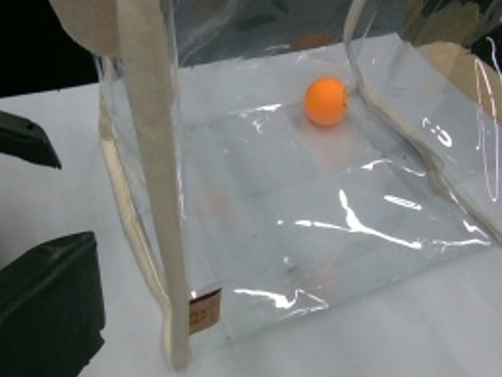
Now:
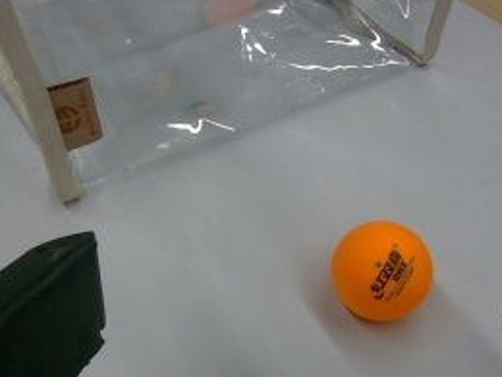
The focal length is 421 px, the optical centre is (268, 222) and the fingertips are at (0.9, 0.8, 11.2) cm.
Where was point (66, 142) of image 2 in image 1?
[191, 329]
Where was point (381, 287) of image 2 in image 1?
out of view
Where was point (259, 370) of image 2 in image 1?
out of view
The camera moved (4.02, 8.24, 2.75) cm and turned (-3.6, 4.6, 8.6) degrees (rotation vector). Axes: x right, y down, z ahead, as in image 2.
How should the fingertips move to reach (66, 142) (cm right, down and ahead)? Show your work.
Match in image 1: (191, 329)
Lens distortion: small
Without the rotation = (191, 329) rotated by (3.6, -4.6, -8.6) degrees = (172, 316)
Shift in y = 316 - 142 = 174 px
Pixels from centre = 316 - 222 = 94 px
Depth = (focal length × move down - pixels from centre × move ahead) / shift = (421 × 8.24 - 94 × 2.75) / 174 = (3469.04 - 258.5) / 174 = 3210.54 / 174 = 18.5 cm
Right of the camera = (x - centre x) × depth / focal length = (66 - 268) × 18.5 / 421 = -8.9 cm
Down from the camera = (y - centre y) × depth / focal length = (142 - 222) × 18.5 / 421 = -3.5 cm
Offset = (right, down, depth) - fingertips = (-8.9, -3.5, 18.5) - (0.9, 0.8, 11.2) = (-9.8, -4.3, 7.3) cm
If I closed now, would that point be between the fingertips? no
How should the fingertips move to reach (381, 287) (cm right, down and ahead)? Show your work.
Match in image 1: out of view, so can't triangulate
Estimated depth ≈ 15.2 cm
Right of the camera = (x - centre x) × depth / focal length = (381 - 268) × 15.2 / 421 = 4.1 cm
Down from the camera = (y - centre y) × depth / focal length = (287 - 222) × 15.2 / 421 = 2.3 cm
Offset = (right, down, depth) - fingertips = (4.1, 2.3, 15.2) - (0.9, 0.8, 11.2) = (3.2, 1.5, 4.0) cm
If I closed now, would that point be between the fingertips? no
